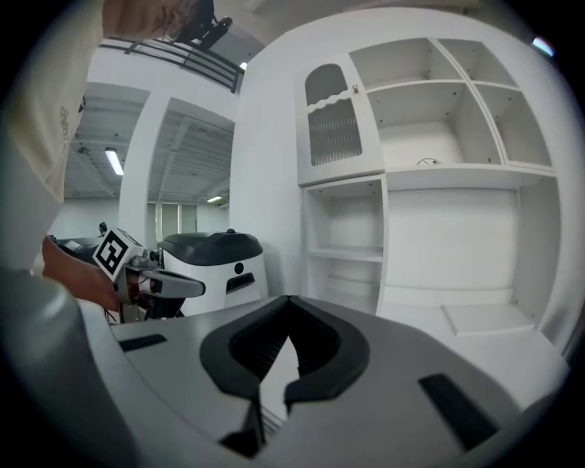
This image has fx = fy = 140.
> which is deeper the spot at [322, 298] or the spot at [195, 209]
The spot at [195, 209]
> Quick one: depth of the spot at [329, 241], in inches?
27.1 inches
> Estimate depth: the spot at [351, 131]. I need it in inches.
14.9 inches
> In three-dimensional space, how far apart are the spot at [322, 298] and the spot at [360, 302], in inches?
6.9 inches
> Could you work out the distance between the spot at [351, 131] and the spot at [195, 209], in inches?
279.7 inches
